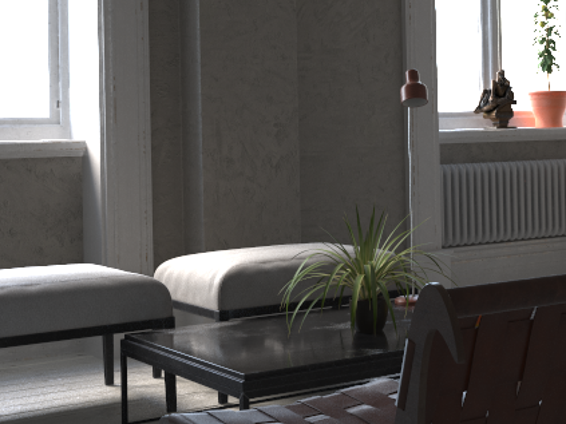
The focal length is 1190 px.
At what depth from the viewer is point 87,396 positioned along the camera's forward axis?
172 inches

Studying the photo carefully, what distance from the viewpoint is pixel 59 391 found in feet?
14.7

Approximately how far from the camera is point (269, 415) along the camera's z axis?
7.94 ft

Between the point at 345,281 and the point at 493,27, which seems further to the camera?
the point at 493,27

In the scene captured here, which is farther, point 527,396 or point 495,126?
point 495,126

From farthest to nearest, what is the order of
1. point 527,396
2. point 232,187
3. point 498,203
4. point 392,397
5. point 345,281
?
point 498,203 → point 232,187 → point 345,281 → point 392,397 → point 527,396

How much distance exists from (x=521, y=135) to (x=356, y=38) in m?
1.26

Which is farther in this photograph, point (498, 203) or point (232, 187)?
point (498, 203)

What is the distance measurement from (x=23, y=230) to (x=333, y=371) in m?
2.24

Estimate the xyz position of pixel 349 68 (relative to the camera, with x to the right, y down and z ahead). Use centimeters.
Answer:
(32, -68, 561)

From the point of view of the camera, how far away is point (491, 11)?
6.47m

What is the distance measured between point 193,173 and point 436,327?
361 centimetres

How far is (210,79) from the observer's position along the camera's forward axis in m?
5.05

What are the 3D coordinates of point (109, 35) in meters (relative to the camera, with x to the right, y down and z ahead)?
(-0.72, -0.74, 5.01)

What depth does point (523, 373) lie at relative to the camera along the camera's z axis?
70.2 inches

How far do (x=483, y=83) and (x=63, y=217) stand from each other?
251 cm

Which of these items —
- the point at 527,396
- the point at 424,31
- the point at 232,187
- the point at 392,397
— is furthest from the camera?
the point at 424,31

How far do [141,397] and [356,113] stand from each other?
1.92 meters

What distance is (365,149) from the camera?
5673 millimetres

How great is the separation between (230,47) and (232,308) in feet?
4.58

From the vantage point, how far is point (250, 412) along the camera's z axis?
2.44 metres

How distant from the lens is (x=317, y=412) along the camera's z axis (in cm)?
244

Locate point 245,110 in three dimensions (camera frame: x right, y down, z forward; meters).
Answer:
(-0.16, -0.44, 5.13)
